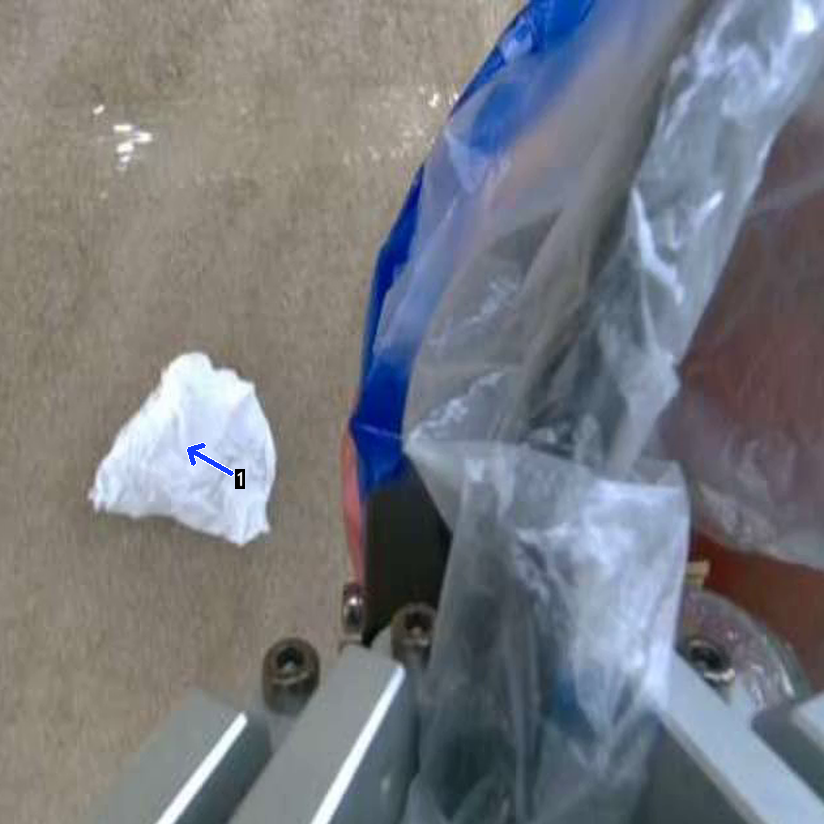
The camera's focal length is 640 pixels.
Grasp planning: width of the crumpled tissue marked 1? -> 0.098 m
